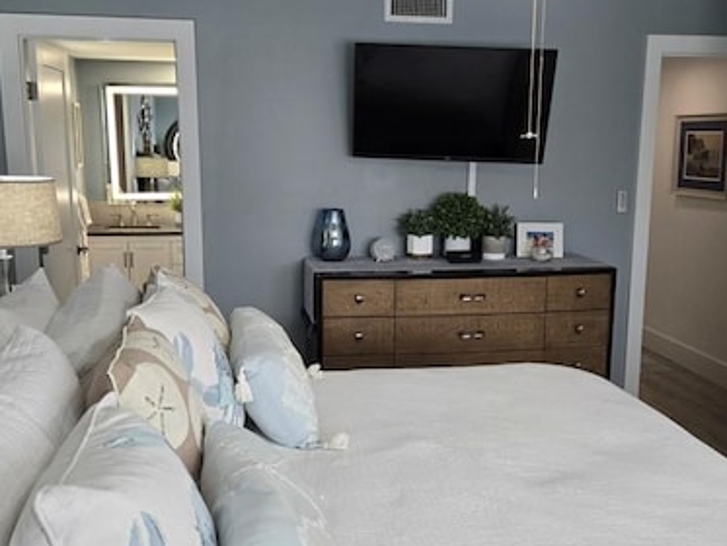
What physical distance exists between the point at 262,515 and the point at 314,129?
122 inches

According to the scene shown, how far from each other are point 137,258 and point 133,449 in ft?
16.4

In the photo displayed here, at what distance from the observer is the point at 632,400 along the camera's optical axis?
8.34 feet

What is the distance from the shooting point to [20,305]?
7.37 feet

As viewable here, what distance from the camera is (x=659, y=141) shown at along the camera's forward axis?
6.13 m

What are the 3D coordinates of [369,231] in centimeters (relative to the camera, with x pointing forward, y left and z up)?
(426, -3, 22)

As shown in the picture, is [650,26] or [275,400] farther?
[650,26]

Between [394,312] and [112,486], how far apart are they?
9.30ft

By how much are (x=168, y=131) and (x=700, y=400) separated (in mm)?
4387

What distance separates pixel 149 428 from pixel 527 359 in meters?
2.93

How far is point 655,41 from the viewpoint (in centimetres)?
431

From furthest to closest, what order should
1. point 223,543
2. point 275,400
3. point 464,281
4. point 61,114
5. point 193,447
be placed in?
point 61,114 → point 464,281 → point 275,400 → point 193,447 → point 223,543

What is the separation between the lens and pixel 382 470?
193cm

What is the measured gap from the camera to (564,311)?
156 inches

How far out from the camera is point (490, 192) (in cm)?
434

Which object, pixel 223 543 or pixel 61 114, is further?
pixel 61 114

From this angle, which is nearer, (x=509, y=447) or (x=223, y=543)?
(x=223, y=543)

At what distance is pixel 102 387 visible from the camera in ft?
4.88

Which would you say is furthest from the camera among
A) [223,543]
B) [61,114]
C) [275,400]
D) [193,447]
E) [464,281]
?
[61,114]

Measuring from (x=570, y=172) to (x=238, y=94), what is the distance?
1834 millimetres

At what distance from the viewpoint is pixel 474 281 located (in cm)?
386

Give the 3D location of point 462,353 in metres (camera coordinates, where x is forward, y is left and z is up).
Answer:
(3.92, -0.49, -0.40)

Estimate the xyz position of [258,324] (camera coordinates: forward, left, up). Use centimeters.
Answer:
(244, 32, -16)
